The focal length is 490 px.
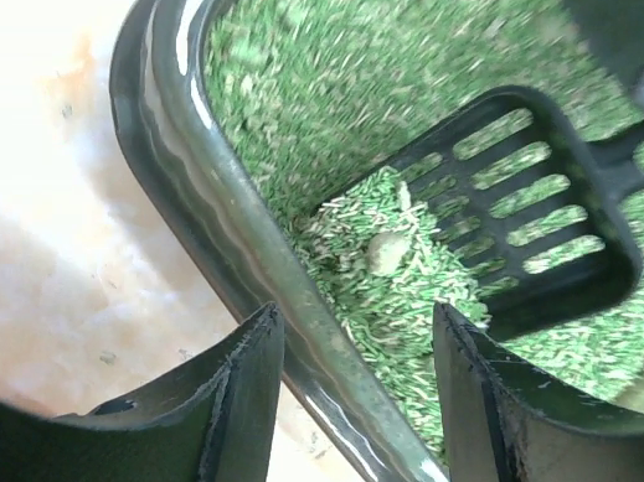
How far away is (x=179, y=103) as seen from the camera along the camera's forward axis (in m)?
0.143

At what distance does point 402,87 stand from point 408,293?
0.347ft

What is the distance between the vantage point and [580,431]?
5.1 cm

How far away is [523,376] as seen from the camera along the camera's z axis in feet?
0.288

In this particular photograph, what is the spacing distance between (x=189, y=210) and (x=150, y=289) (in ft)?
0.261

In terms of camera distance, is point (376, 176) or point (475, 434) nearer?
point (475, 434)

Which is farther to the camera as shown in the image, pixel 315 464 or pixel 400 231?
pixel 315 464

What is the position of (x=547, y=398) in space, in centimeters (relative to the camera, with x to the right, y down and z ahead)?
(3.7, 2.6, 7.6)

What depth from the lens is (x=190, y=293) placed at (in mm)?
253

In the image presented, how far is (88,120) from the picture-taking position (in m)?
0.244

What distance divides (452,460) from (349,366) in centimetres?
5.9

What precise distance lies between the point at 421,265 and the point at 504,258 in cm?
3.8

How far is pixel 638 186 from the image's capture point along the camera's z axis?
16.4 centimetres

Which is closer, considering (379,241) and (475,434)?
(475,434)

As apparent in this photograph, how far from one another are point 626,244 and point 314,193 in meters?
0.140

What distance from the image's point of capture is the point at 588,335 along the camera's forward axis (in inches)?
9.37

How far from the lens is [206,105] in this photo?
14.5 centimetres

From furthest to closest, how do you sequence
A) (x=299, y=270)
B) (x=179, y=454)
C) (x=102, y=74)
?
(x=102, y=74) > (x=299, y=270) > (x=179, y=454)

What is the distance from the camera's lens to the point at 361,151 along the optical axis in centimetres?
25.0

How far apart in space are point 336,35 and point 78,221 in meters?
0.155

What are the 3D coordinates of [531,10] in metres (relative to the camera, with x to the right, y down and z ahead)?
(0.117, -0.129, 0.264)

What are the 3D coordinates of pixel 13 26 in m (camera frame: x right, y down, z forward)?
(-0.144, -0.100, 0.239)

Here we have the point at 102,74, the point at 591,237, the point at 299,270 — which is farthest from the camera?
the point at 102,74
